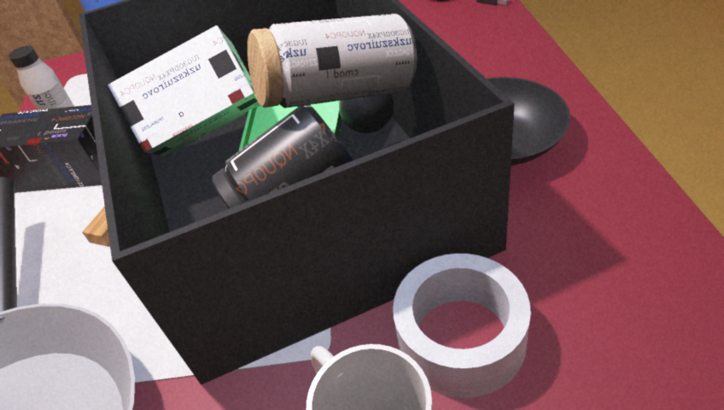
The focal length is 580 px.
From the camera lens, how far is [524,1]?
235.1cm

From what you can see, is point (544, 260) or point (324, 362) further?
point (544, 260)

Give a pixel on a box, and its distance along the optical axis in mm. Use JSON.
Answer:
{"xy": [185, 93], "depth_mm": 590}

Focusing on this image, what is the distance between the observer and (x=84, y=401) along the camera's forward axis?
1.615ft

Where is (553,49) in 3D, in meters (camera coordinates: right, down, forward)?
(0.255, -0.206, 0.767)

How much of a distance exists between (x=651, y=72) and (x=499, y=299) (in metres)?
1.743

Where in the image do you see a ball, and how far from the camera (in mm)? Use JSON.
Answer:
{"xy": [367, 113], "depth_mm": 572}

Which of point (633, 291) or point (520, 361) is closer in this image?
point (520, 361)

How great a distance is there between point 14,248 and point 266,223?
0.327 meters

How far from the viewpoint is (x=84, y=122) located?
0.669m

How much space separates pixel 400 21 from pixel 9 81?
192.8 centimetres

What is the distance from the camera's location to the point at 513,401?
44.7 centimetres

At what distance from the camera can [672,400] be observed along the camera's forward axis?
43.0 centimetres

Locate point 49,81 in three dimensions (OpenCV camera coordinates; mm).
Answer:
(-397, -156, 733)

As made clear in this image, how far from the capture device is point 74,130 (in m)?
0.661

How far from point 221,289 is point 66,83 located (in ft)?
2.071

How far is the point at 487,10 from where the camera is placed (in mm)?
862

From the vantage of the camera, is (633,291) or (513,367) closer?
(513,367)

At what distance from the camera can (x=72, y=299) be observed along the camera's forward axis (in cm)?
58.0
